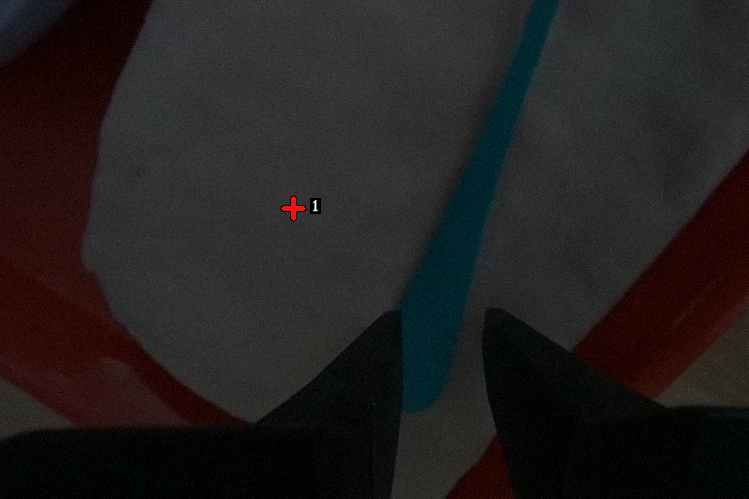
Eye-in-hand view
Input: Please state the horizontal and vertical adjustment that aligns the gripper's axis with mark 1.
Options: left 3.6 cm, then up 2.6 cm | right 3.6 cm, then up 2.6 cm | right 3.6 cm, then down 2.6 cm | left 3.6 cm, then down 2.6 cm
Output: left 3.6 cm, then up 2.6 cm
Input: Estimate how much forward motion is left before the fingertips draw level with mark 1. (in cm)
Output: 1.1 cm
